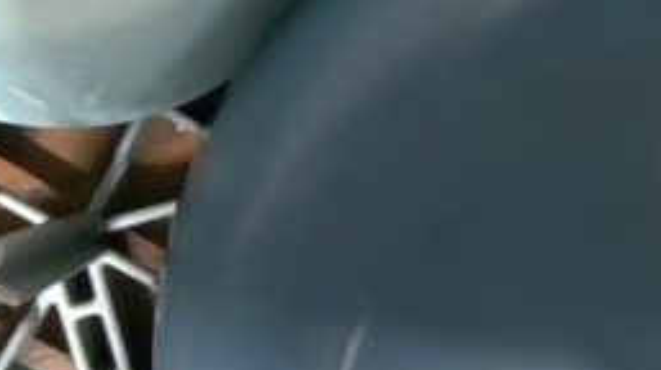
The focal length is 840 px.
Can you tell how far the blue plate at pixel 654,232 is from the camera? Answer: The z-distance from the camera to the blue plate at pixel 654,232 is 4.4 in.
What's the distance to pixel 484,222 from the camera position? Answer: In camera coordinates, pixel 484,222 has a depth of 4.6 in.
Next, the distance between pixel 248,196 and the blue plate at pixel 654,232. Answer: Measured in 3D, the distance from pixel 248,196 to the blue plate at pixel 654,232 is 2.3 in.
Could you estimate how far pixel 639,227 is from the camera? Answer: Relative to the camera, pixel 639,227 sits at a depth of 4.4 in.
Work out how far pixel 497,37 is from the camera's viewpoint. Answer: The depth at pixel 497,37 is 4.6 in.
